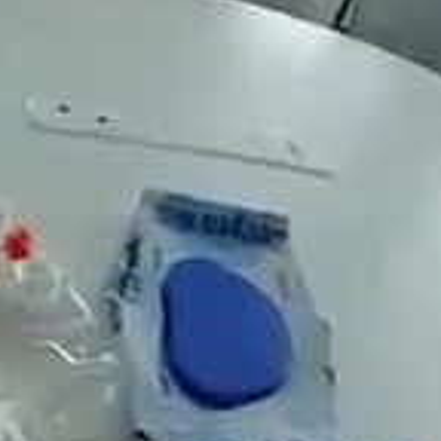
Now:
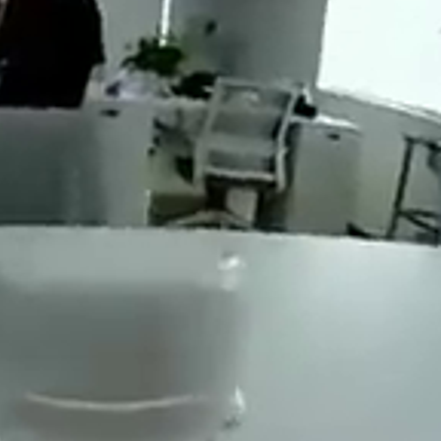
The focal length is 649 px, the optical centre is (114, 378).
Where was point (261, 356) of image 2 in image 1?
[116, 45]
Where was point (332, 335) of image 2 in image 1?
[187, 48]
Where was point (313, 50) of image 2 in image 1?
out of view
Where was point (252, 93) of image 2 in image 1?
out of view
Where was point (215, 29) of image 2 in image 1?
out of view
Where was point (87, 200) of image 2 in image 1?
out of view
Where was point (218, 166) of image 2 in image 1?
out of view
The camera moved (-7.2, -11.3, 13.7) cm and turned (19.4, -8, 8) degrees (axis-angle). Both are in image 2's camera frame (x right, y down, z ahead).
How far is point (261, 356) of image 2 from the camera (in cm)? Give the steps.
In image 1: (116, 45)
Lens distortion: too large to triangulate
Estimated depth ~ 57.9 cm
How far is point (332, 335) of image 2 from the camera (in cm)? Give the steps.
In image 1: (187, 48)
Lens distortion: too large to triangulate
Estimated depth ~ 63.5 cm
